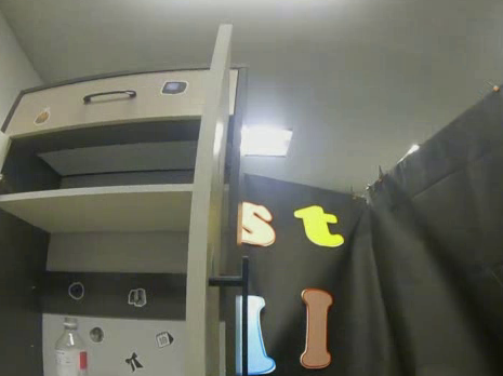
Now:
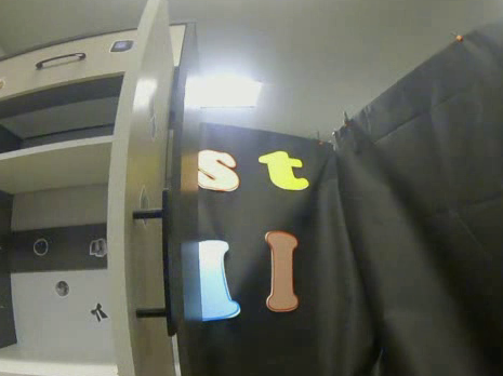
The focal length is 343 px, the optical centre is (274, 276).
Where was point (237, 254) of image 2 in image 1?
[273, 311]
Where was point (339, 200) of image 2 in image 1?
[372, 257]
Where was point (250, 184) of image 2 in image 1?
[286, 239]
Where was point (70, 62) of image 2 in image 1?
[120, 99]
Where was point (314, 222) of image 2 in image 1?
[348, 279]
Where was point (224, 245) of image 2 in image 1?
[261, 301]
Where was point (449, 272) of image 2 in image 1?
[484, 330]
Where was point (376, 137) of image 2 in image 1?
[413, 193]
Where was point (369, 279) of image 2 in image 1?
[402, 336]
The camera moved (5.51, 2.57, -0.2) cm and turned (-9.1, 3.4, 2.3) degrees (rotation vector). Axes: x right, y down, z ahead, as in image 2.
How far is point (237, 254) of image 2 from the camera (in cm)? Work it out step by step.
Same point in image 1: (273, 311)
Lens distortion: too large to triangulate
Estimated depth ≈ 114.0 cm
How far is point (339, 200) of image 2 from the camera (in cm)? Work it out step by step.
Same point in image 1: (372, 257)
Lens distortion: too large to triangulate
Estimated depth ≈ 140.8 cm
